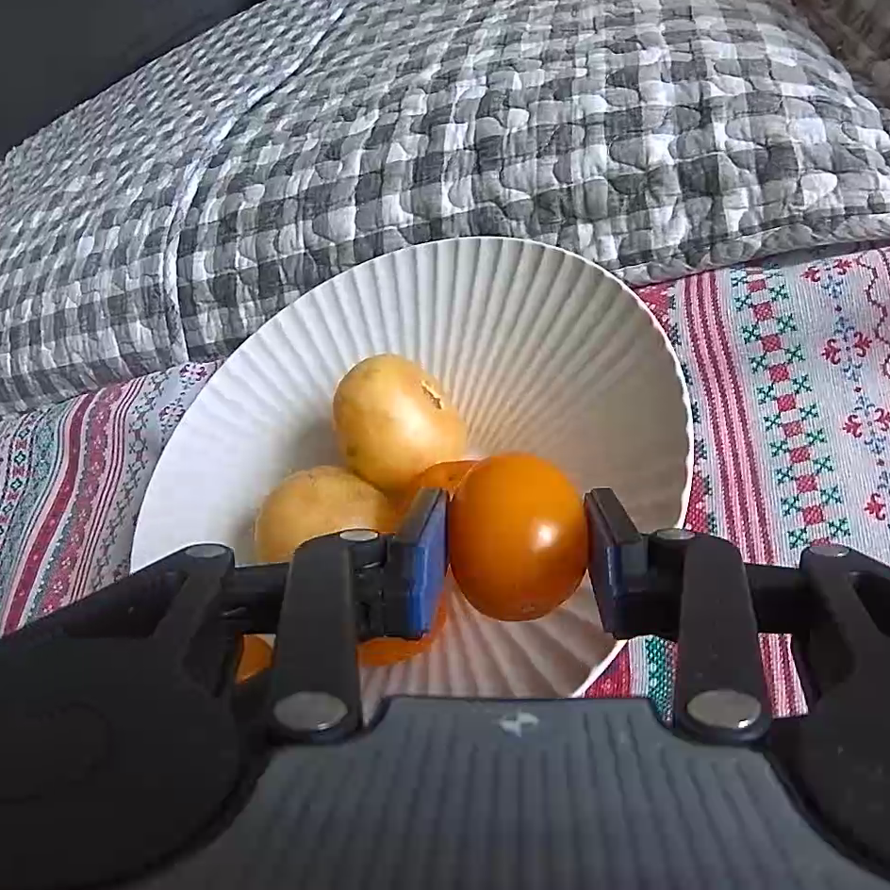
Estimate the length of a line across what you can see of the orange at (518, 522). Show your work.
True size ~ 3.2 cm
Endpoints: (518, 453), (518, 619)
Apparent size = 619 - 453 = 166 px
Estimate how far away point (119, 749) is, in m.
0.045
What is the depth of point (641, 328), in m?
0.218
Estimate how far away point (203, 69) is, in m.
0.589
